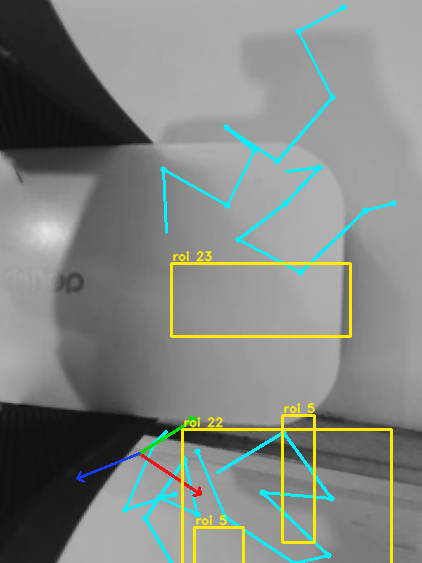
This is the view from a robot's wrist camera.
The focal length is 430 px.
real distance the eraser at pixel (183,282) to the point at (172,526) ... 9.9 cm
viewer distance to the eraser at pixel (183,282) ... 9.6 cm
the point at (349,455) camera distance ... 12.2 cm
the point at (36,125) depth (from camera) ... 8.2 cm
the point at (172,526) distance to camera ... 14.9 cm
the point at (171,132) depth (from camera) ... 13.1 cm
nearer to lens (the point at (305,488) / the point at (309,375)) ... The point at (309,375)
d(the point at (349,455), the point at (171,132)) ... 10.8 cm
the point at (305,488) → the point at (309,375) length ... 6.0 cm
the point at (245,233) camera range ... 9.4 cm
